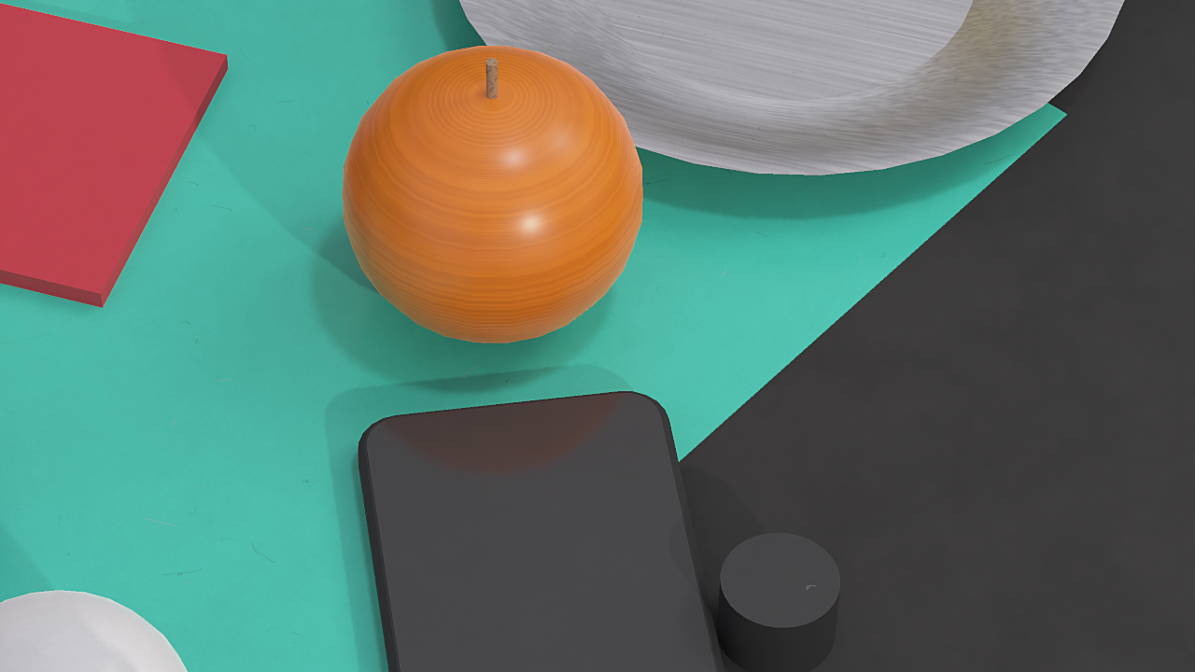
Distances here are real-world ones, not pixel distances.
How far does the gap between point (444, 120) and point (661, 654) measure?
126 millimetres

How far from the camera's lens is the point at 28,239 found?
0.90 meters

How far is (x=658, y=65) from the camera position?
942 millimetres

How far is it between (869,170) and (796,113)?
32 mm

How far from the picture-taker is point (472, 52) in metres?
0.87

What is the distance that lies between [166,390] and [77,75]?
0.325ft

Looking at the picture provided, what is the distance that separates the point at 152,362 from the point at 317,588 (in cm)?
7.5

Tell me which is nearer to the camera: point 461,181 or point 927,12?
point 461,181

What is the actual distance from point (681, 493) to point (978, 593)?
68 millimetres

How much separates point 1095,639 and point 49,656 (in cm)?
22.6

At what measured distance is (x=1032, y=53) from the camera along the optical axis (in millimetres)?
935

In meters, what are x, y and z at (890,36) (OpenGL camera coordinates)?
(0.071, 0.073, -0.951)

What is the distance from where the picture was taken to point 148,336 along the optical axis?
2.914 ft

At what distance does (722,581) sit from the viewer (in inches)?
32.34

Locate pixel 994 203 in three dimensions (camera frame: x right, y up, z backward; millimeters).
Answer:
(93, 31, -920)

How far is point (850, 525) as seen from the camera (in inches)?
33.67

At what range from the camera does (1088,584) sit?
33.27 inches

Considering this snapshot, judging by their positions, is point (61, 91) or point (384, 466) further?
point (61, 91)

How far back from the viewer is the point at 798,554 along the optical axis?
82.7 centimetres

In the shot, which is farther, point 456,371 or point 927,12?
point 927,12

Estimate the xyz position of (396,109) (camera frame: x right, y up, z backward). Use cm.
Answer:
(-4.4, 5.0, -85.8)
